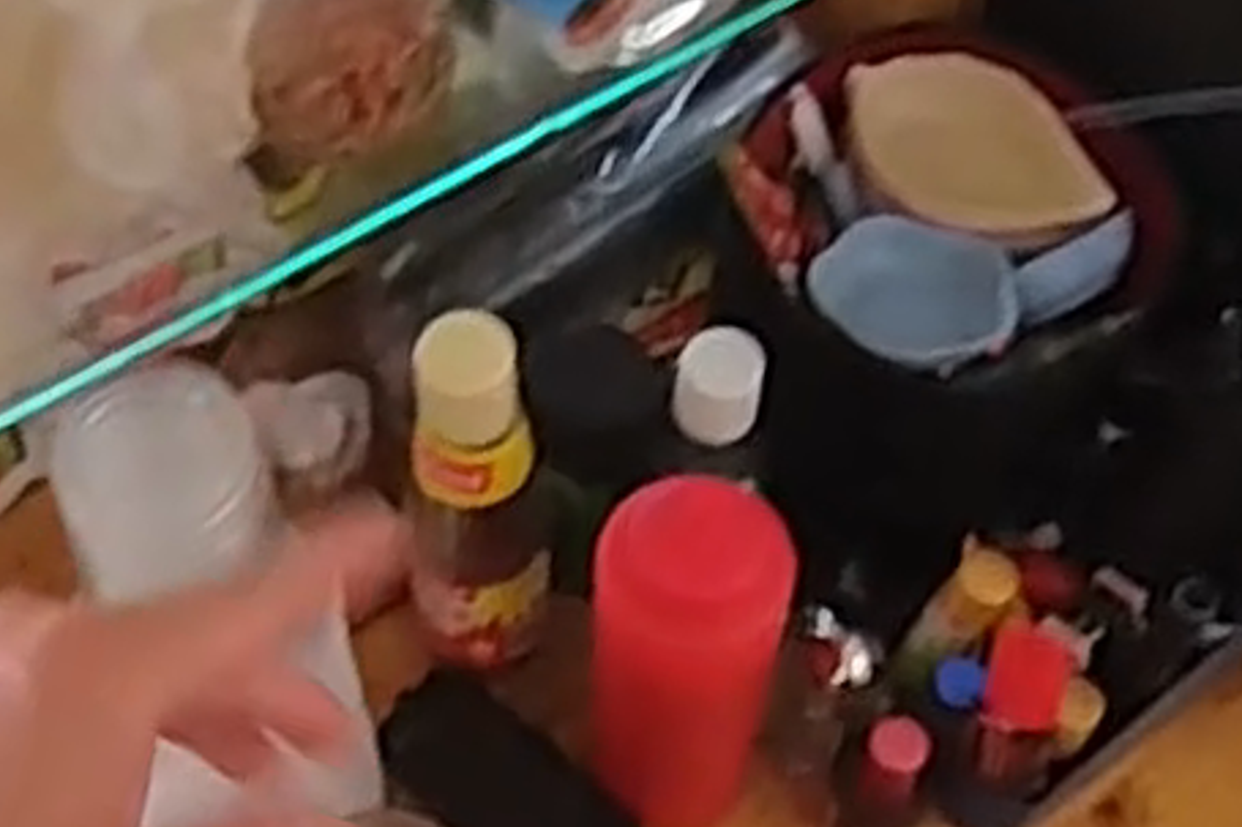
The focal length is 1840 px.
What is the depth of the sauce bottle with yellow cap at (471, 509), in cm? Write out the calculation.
Edges: (476, 308), (482, 668)
Actual size ≈ 13.4 cm
Size in pixels = √((482 − 476)² + (668 − 308)²) = 360 px
Depth = focal length × actual size / size in pixels = 1840 × 13.4 / 360 = 68.5 cm
